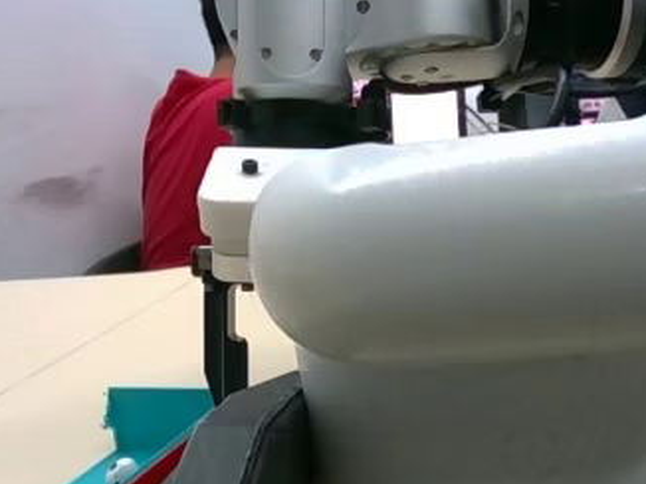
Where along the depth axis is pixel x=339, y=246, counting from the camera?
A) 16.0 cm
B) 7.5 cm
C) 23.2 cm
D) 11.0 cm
B
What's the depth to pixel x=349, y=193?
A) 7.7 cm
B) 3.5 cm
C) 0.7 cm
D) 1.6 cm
A
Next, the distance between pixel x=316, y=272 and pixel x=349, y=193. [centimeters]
0.8 cm
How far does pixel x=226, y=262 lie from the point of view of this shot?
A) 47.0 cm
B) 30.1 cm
B
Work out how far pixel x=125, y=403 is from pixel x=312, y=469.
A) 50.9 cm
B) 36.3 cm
B
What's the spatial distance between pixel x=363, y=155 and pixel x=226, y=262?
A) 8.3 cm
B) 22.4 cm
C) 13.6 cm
B
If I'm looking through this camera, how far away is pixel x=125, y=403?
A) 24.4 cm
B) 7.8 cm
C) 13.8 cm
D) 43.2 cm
D
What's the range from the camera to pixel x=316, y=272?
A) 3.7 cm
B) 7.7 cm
B
